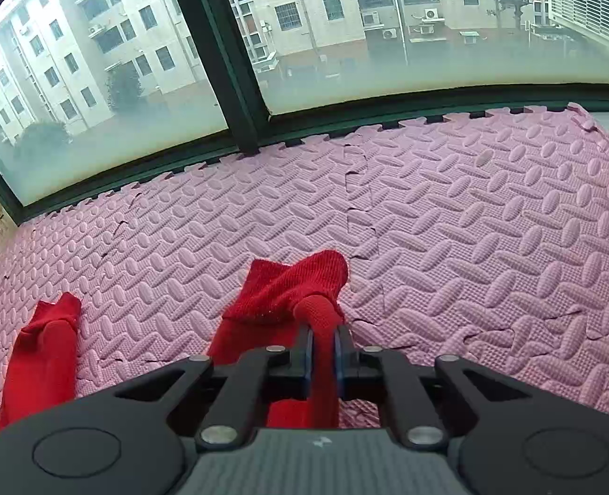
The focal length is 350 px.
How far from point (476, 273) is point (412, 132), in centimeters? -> approx 21 cm
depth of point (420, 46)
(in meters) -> Approximately 0.37 m.
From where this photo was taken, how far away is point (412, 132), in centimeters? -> Roughly 36 cm.
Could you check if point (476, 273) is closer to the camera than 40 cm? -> Yes
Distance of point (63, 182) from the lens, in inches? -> It's 22 in away.
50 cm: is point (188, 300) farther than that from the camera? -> No
